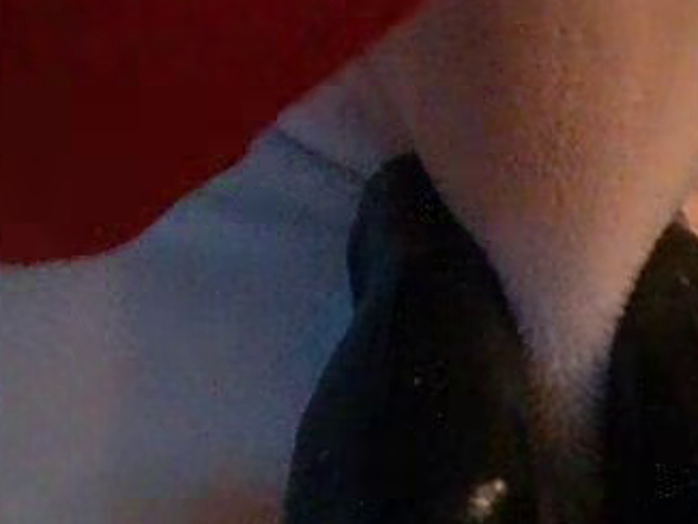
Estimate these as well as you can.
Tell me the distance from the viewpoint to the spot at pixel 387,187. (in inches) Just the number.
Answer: 3.0
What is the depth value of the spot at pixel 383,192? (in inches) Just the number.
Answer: 3.0
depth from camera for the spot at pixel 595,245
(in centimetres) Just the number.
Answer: 6.3
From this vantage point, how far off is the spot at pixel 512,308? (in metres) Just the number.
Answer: 0.066
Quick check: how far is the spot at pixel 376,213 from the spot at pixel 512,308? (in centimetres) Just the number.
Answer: 1.5
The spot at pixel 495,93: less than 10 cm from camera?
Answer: yes
